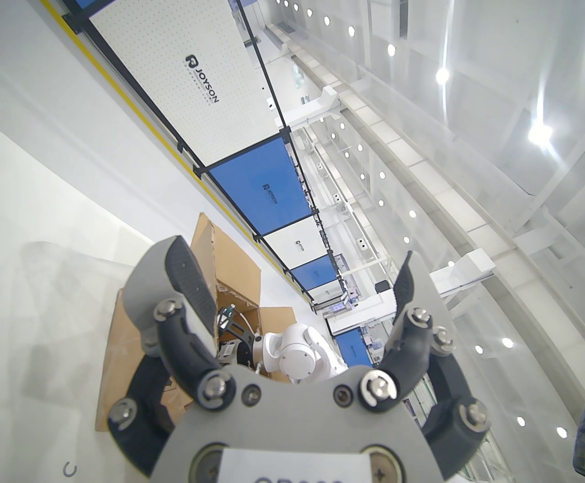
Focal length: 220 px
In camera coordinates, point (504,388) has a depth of 512 cm.
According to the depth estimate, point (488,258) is 470 cm from the camera.
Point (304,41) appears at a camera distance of 788 cm.
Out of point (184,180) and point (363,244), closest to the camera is point (184,180).
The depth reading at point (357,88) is 733 cm.
